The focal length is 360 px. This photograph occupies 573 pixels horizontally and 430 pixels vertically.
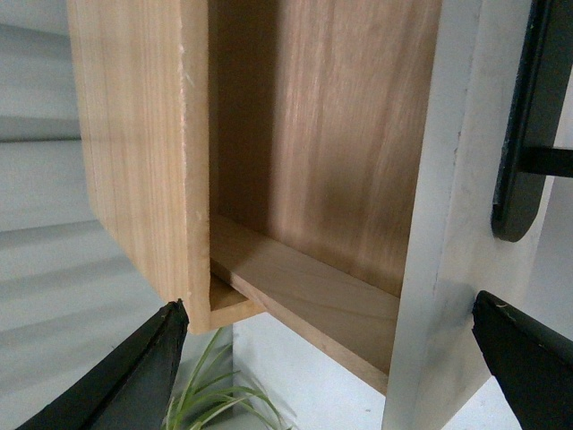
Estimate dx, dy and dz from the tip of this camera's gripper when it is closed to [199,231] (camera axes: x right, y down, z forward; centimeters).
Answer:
(-4.8, -1.6, 5.7)

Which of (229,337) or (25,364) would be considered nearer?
(25,364)

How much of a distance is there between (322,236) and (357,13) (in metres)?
0.11

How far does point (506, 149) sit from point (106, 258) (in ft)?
1.51

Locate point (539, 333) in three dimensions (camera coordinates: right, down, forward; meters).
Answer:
(0.056, 0.025, 0.078)

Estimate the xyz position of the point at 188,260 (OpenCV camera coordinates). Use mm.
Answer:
(-44, 18, 161)

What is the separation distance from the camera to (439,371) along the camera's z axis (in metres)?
0.10

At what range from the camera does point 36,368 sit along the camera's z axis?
0.43 m

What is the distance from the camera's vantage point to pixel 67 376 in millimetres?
447

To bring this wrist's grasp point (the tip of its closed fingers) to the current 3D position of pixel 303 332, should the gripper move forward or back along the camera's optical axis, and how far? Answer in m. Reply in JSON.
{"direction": "forward", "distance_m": 0.045}

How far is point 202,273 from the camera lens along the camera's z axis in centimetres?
16.5

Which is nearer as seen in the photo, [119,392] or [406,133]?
[119,392]

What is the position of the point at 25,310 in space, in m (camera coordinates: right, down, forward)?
(-0.292, 0.101, 0.396)

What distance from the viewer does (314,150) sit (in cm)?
19.4

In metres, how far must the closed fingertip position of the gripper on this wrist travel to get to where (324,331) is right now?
0.04

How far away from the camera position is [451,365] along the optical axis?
3.93 inches

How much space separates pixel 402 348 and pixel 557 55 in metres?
0.08

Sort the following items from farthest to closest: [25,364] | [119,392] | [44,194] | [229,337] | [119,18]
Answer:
[229,337] > [25,364] > [44,194] > [119,18] > [119,392]

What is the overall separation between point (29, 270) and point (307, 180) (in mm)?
364

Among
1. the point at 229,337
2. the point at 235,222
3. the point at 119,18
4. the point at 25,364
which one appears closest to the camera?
the point at 119,18

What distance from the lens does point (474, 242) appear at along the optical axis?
0.09 meters

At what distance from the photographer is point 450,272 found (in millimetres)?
84

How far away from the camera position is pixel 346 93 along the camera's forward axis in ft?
0.56

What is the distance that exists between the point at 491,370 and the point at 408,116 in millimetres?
98

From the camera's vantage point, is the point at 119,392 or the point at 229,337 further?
the point at 229,337

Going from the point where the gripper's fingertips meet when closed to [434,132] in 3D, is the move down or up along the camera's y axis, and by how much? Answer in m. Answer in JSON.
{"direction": "up", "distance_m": 0.040}

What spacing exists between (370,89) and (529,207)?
0.09 metres
